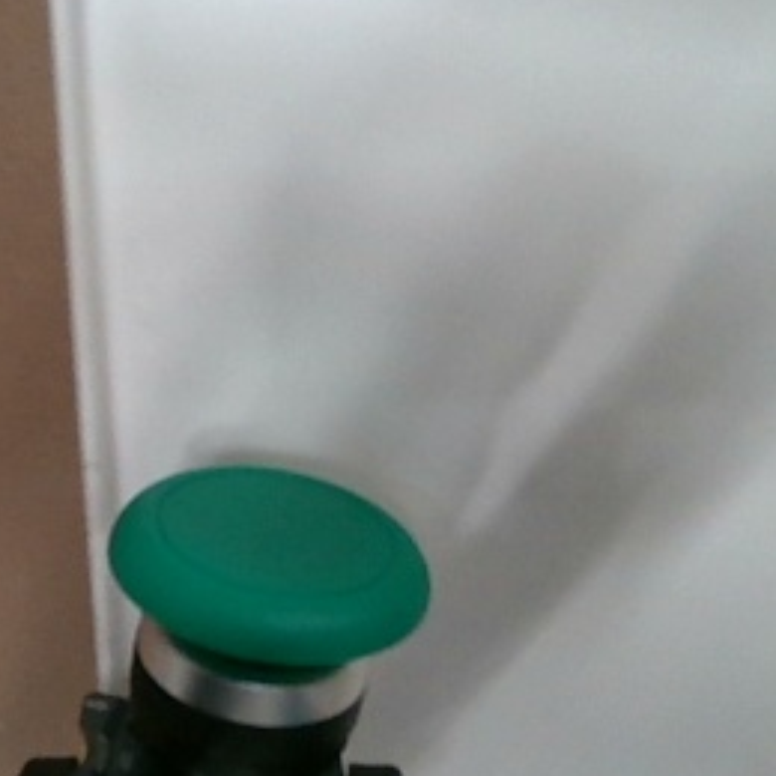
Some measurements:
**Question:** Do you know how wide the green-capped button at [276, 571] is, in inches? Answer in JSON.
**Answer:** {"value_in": 1.5}

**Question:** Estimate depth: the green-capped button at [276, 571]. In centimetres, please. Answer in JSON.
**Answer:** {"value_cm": 13.3}

